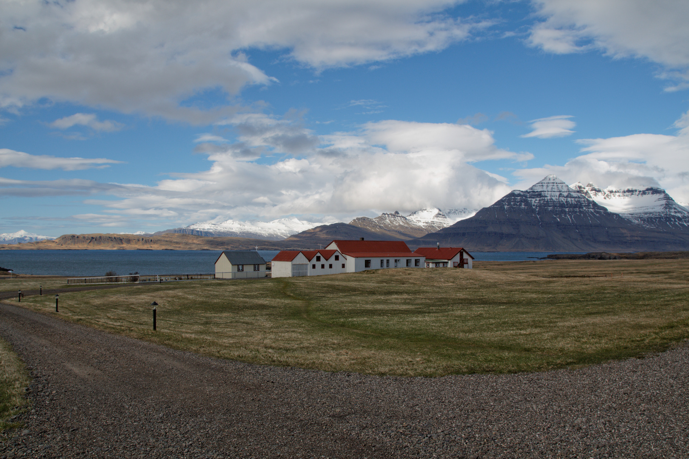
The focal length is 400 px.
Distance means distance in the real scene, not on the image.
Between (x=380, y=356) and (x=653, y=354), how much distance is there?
10.5 meters

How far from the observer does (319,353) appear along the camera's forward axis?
16.7m

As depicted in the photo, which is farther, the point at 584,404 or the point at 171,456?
the point at 584,404

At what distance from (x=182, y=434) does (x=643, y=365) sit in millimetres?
14924

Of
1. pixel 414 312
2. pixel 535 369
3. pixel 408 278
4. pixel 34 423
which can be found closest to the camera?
pixel 34 423

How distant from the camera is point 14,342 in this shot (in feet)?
62.3

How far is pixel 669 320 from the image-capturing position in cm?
2125

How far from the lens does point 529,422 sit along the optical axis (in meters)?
9.58

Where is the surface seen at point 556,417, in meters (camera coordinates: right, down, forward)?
(5.24, 4.64, 9.84)

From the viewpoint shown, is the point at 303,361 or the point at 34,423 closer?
the point at 34,423

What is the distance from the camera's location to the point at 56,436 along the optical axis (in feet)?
29.9

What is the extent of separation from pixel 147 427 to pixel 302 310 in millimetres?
24651

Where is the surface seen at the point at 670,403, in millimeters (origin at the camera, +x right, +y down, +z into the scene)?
(8583, 4580, 10492)

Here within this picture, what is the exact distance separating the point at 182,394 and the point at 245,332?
35.9 feet

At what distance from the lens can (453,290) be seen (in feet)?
167

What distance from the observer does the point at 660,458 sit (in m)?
7.90

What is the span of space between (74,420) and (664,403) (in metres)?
15.1

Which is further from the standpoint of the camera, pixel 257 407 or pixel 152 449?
pixel 257 407

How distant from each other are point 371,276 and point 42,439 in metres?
63.2

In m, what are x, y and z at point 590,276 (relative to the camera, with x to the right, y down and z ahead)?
(46.05, 8.72, 74.50)

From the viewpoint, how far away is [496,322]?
24.7 metres

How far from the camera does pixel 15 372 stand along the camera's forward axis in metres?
13.8

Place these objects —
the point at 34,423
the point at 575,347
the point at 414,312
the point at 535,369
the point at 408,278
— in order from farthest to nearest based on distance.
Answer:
the point at 408,278
the point at 414,312
the point at 575,347
the point at 535,369
the point at 34,423
